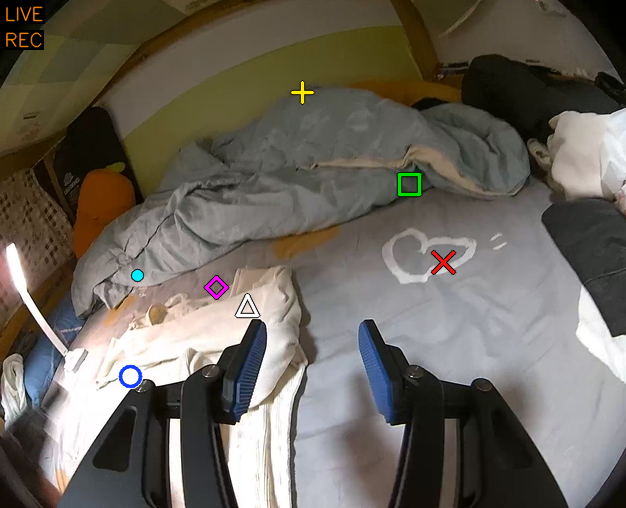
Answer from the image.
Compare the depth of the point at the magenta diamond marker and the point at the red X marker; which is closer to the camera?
the point at the red X marker
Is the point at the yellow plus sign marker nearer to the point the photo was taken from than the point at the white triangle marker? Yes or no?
no
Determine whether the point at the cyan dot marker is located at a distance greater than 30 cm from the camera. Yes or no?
yes
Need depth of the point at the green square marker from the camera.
43.0 cm
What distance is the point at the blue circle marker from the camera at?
29.0 cm
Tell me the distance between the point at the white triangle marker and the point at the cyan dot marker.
52.2 cm
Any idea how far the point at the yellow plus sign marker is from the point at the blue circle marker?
92.5 cm
